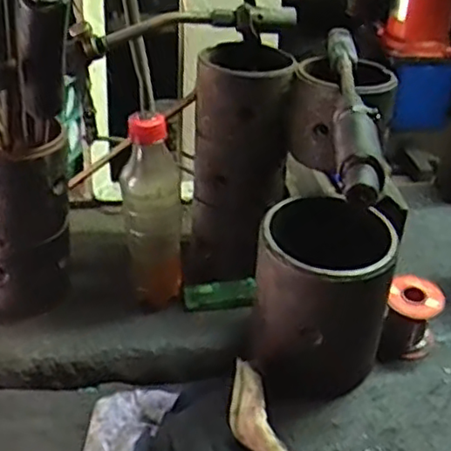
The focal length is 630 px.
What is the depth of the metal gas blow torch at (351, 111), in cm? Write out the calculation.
Opposite edges: (329, 32), (369, 205)
True size ≈ 13.5 cm
Size in pixels = √((369 - 329)² + (205 - 32)²) = 178 px
Depth = focal length × true size / size in pixels = 630 × 13.5 / 178 = 47.8 cm
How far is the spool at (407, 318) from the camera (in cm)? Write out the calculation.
Opposite edges: (413, 274), (396, 361)
True size ≈ 7.8 cm
Size in pixels = √((413 - 396)² + (361 - 274)²) = 89 px
Depth = focal length × true size / size in pixels = 630 × 7.8 / 89 = 55.2 cm
